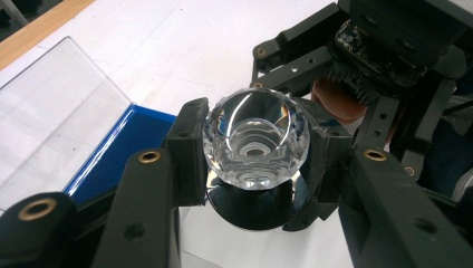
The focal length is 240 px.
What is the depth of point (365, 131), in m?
0.123
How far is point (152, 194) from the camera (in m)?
0.062
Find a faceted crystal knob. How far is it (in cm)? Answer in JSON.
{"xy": [257, 137], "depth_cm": 9.6}
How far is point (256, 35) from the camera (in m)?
0.355
